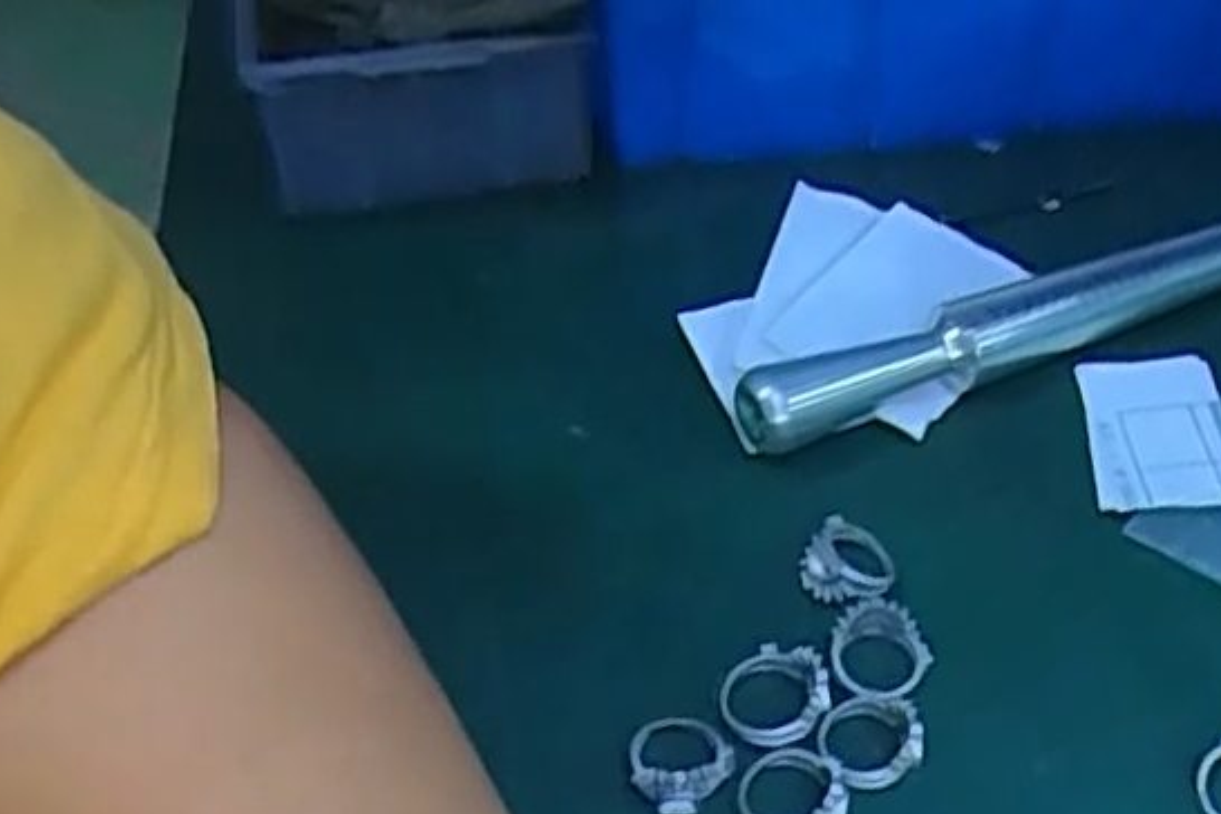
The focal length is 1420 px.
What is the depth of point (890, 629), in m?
0.317
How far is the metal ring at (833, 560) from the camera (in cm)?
33.4
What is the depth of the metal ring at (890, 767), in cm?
30.4
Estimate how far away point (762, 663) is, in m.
0.306
